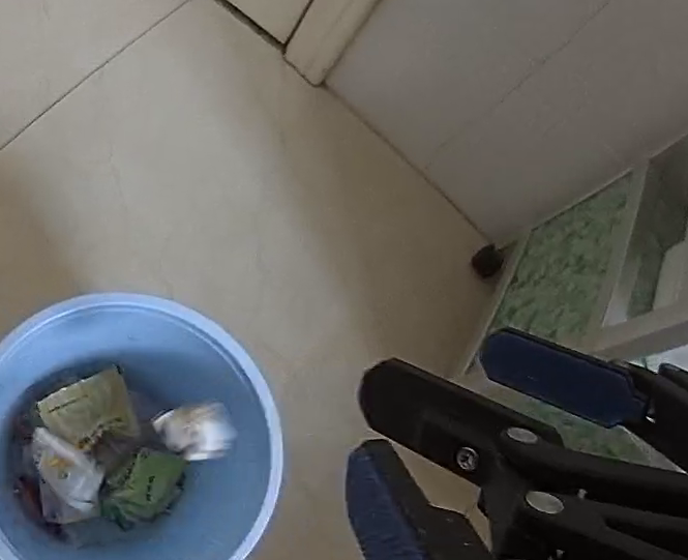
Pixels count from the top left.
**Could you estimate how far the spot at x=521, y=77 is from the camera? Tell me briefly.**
Seen from the camera, the spot at x=521, y=77 lies at a depth of 83.3 cm.

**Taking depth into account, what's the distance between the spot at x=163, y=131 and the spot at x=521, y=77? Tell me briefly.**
The estimated distance from the spot at x=521, y=77 to the spot at x=163, y=131 is 50.7 cm.

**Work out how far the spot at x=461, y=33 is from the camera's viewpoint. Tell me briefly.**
The distance between the lens and the spot at x=461, y=33 is 82.8 cm.

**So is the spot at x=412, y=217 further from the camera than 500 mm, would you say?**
yes

